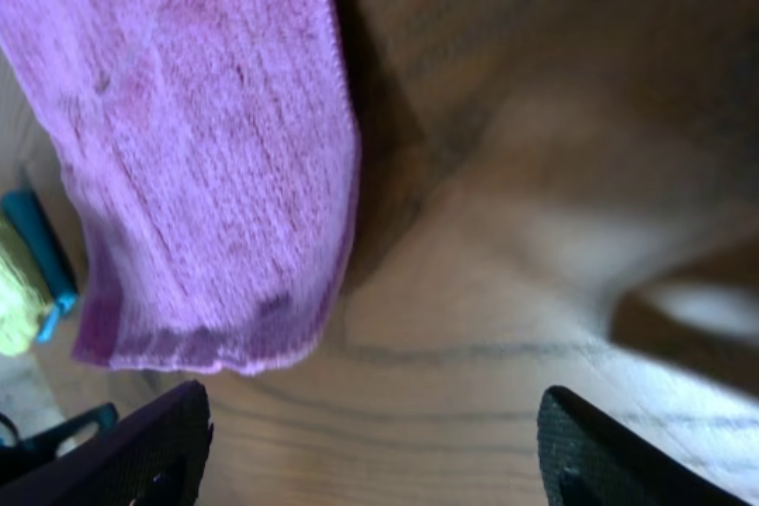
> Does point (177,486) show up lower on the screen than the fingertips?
yes
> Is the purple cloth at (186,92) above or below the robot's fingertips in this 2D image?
above
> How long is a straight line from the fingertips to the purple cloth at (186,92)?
15.2cm
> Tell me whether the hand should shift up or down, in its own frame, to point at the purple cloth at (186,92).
up
